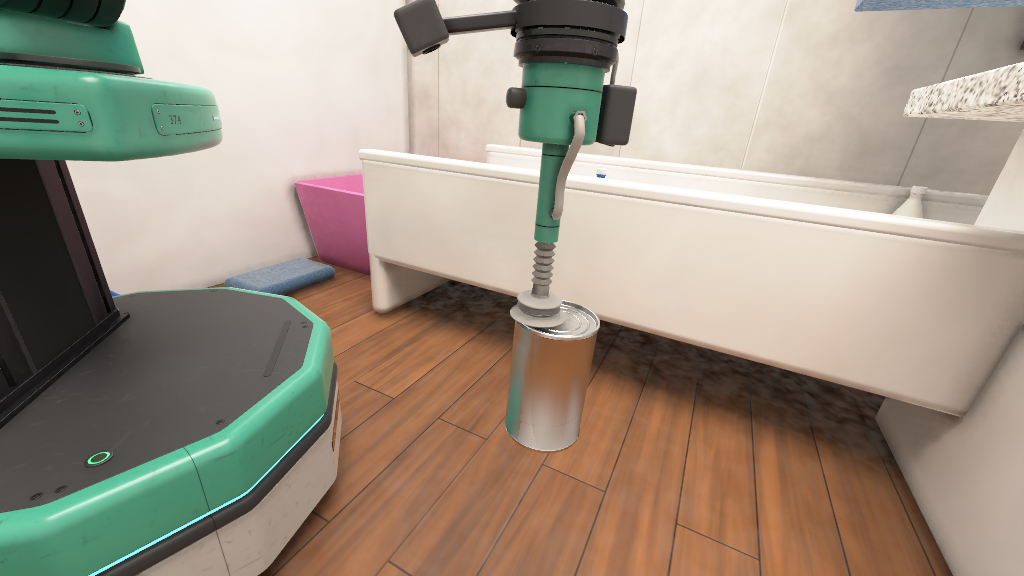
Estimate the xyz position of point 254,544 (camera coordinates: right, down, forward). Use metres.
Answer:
(-0.316, 0.314, 0.497)

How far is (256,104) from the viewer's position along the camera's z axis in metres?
1.371

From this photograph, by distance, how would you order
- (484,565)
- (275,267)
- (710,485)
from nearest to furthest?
1. (484,565)
2. (710,485)
3. (275,267)

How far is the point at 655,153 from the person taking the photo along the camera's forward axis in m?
1.555

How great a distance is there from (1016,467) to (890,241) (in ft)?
1.117

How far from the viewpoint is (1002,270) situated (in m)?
0.592

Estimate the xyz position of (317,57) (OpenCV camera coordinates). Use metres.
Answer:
(-0.730, -0.865, 1.523)

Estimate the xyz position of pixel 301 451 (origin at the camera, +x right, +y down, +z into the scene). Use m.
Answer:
(-0.286, 0.222, 0.552)

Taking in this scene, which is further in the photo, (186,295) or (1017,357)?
(186,295)

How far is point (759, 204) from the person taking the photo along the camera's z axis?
0.705 m

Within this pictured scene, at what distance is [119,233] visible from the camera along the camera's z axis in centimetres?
113.1

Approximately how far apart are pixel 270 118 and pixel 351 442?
4.017ft

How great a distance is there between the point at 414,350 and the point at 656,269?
65.1cm

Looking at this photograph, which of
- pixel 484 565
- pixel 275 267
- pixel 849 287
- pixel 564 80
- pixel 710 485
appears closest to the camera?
pixel 564 80

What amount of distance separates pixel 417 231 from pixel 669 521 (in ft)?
2.767

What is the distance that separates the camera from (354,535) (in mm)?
609

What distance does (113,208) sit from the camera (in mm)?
1107

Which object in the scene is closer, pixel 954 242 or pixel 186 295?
pixel 954 242

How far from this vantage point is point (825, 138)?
4.307ft

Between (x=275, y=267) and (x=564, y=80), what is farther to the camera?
(x=275, y=267)

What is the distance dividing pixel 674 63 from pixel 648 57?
0.095 meters

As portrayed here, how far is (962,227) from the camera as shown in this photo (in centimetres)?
60.0

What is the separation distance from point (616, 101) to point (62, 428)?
64.2cm
